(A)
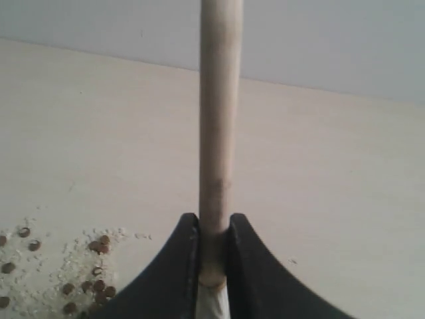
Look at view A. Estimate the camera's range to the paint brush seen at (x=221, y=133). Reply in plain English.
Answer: The camera is separated from the paint brush seen at (x=221, y=133) by 8.5cm.
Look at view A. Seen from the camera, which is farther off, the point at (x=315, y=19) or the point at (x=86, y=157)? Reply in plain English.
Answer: Comparing the point at (x=86, y=157) and the point at (x=315, y=19), the more distant object is the point at (x=315, y=19).
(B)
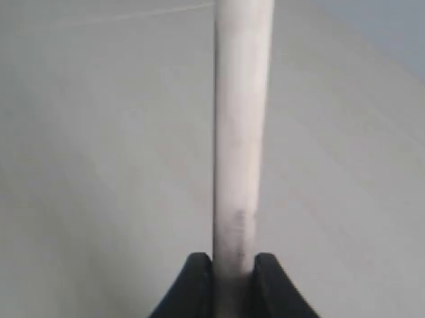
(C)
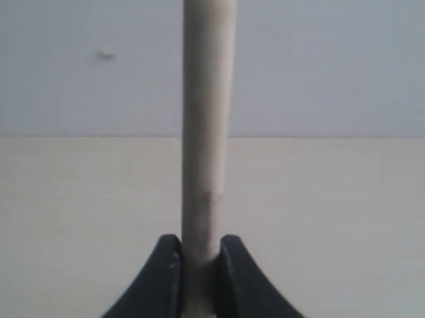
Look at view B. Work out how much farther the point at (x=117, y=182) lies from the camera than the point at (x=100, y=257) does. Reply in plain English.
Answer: The depth gap between the point at (x=100, y=257) and the farther point at (x=117, y=182) is 5.4cm.
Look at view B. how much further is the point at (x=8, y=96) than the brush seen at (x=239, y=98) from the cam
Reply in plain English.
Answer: Along the depth axis, the point at (x=8, y=96) lies beyond the brush seen at (x=239, y=98) by 38.6cm.
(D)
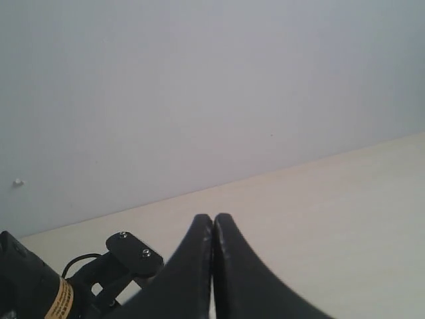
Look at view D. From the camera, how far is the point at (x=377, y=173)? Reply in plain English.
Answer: The range from the camera to the point at (x=377, y=173) is 57.0cm.
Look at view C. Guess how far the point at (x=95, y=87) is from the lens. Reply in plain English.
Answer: The depth of the point at (x=95, y=87) is 55.0cm.
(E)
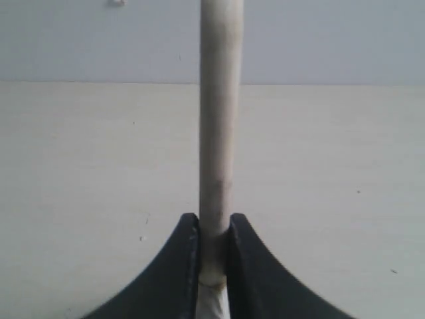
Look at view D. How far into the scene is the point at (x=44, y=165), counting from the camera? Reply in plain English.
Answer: The distance between the lens and the point at (x=44, y=165) is 66.6cm.
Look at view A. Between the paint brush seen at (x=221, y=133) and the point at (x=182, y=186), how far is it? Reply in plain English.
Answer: Measured point to point, the point at (x=182, y=186) and the paint brush seen at (x=221, y=133) are 24.2cm apart.
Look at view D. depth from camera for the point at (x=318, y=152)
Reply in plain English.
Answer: Measured from the camera, the point at (x=318, y=152) is 66.7cm away.
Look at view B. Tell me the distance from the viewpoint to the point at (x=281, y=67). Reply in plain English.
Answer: The range from the camera to the point at (x=281, y=67) is 55.0cm.
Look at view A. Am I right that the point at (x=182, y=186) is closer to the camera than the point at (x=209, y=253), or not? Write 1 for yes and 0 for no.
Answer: 0
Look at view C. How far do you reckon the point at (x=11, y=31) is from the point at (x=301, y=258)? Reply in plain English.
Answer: The straight-line distance between the point at (x=11, y=31) and the point at (x=301, y=258) is 44.1cm.
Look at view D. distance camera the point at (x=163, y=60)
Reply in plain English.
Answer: The depth of the point at (x=163, y=60) is 58.6cm.
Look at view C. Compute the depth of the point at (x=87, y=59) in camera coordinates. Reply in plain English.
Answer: The range from the camera to the point at (x=87, y=59) is 52.8cm.
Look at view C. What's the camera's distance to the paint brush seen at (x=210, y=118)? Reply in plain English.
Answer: The paint brush seen at (x=210, y=118) is at a depth of 8.4cm.
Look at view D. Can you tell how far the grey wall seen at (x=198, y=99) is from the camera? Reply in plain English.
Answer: The camera sees the grey wall seen at (x=198, y=99) at a depth of 61.6cm.
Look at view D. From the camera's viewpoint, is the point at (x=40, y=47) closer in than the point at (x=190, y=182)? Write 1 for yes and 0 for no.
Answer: 1
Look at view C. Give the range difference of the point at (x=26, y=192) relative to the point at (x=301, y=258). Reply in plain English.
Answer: From the camera, the point at (x=26, y=192) is more distant than the point at (x=301, y=258) by 10.4cm.
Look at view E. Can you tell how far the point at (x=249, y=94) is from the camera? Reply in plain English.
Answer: Along the camera's viewing axis, the point at (x=249, y=94) is 49.4cm out.
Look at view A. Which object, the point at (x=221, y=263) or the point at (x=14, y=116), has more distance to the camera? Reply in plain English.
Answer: Of the pair the point at (x=221, y=263) and the point at (x=14, y=116), the one farther out is the point at (x=14, y=116).
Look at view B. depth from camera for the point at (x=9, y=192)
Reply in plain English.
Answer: The camera sees the point at (x=9, y=192) at a depth of 38.0cm.
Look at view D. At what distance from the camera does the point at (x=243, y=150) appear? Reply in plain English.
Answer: The distance from the camera to the point at (x=243, y=150) is 66.1cm.
